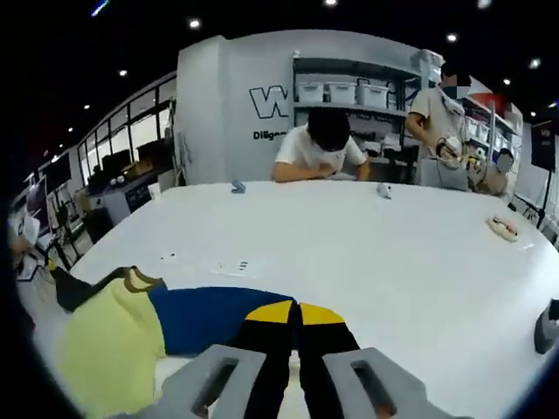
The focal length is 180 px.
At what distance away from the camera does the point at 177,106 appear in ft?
6.169

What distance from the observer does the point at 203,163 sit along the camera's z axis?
2.317 meters

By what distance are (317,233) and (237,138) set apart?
2.379 meters

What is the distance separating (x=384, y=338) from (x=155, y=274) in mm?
472

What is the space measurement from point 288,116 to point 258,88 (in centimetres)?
60.4

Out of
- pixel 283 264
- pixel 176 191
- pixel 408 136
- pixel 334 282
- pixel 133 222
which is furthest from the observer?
pixel 408 136

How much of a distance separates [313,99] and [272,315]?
2003mm

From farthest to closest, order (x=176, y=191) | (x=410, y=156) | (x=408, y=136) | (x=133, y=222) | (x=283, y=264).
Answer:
(x=408, y=136) → (x=410, y=156) → (x=176, y=191) → (x=133, y=222) → (x=283, y=264)

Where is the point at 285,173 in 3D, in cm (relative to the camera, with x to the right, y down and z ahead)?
(-2.5, -21.5, 84.8)

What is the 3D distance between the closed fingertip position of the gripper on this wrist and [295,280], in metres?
0.210

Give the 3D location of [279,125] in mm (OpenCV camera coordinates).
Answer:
(-154, -1268, 2266)

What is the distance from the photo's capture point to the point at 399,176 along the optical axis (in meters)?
1.826

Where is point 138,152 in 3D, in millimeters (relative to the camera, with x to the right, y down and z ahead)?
(-3171, -1396, 2689)

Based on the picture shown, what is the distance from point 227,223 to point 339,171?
76.6cm

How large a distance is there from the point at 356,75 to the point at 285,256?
2.604 m

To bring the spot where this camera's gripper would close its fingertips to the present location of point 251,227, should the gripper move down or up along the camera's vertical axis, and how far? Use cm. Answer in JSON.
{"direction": "up", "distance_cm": 3.2}

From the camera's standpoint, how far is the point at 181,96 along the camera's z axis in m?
1.845

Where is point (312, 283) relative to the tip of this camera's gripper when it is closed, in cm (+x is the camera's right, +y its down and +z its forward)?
(2.8, 6.2, 19.4)

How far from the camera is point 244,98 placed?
6.872 feet

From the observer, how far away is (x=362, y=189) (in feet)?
2.463

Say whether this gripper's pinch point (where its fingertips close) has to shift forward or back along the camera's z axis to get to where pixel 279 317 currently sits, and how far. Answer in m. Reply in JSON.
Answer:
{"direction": "back", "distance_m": 0.040}

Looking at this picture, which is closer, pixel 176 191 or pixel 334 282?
pixel 334 282

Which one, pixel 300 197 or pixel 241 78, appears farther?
pixel 241 78

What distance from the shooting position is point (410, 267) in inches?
12.88

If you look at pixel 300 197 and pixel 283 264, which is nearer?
pixel 283 264

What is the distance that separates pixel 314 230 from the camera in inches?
18.83

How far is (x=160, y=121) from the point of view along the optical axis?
2585 millimetres
